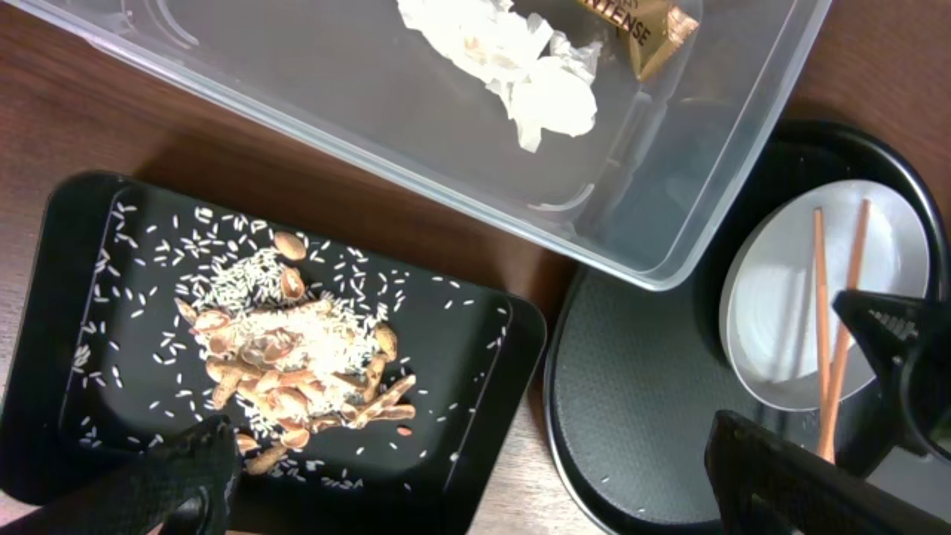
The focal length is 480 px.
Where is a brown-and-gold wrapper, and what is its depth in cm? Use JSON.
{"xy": [651, 21], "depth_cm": 27.9}
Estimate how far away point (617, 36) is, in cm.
30.5
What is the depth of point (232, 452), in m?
0.094
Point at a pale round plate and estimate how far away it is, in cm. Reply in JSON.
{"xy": [767, 299], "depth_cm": 37.8}
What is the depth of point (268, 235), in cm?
28.7
